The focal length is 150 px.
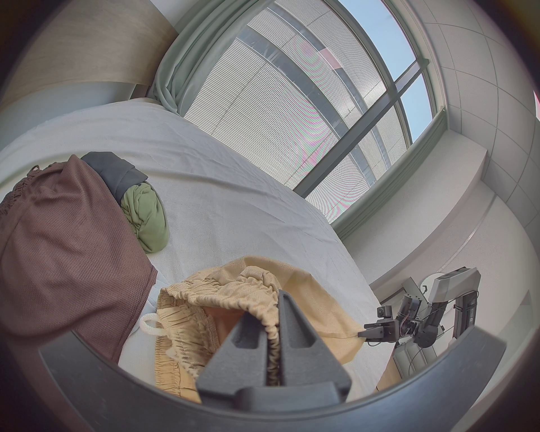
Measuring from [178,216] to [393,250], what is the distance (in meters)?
2.251

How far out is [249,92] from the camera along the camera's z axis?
0.869 metres

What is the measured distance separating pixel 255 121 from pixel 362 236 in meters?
1.988

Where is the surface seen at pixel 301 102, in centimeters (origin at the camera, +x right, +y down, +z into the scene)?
(26.9, -93.6, 100.0)

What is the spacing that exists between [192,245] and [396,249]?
222.3cm

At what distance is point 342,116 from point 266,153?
84.0 cm

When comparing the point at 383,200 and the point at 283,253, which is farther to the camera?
the point at 383,200

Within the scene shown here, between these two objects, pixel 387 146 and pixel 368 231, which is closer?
pixel 387 146

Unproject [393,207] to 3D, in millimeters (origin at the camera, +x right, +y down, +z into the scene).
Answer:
(1752, -127, 1659)

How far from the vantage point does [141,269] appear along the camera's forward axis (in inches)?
6.16

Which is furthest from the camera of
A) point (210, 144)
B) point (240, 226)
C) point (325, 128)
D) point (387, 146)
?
point (387, 146)

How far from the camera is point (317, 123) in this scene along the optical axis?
114.7cm

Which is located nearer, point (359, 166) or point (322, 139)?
point (322, 139)

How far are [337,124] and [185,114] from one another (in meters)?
1.332

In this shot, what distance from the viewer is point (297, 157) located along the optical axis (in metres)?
1.346

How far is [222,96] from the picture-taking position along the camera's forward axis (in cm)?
84.4

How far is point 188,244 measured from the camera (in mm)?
267

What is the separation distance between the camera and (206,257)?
27.6 centimetres

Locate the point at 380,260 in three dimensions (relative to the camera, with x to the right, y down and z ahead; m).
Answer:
(1.482, 0.597, 1.605)

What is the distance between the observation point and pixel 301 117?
3.565 feet

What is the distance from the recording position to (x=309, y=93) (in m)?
0.958

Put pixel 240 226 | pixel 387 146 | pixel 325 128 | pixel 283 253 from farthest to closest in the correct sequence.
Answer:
pixel 387 146
pixel 325 128
pixel 283 253
pixel 240 226

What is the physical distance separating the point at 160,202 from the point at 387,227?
2330 mm
